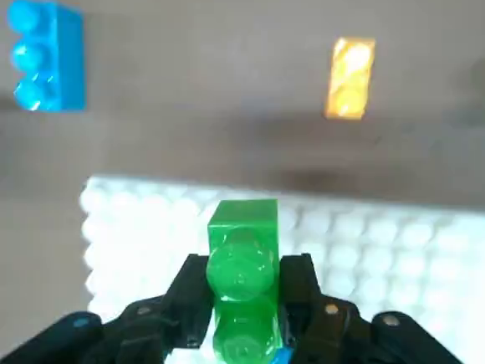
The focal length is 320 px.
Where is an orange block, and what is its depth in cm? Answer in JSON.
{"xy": [351, 77], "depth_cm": 26.0}
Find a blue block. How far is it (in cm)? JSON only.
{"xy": [46, 53], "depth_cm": 28.6}
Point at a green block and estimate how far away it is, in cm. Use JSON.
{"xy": [244, 277], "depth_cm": 11.4}
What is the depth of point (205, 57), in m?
0.32
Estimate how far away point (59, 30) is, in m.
0.29
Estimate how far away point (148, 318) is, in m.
0.10
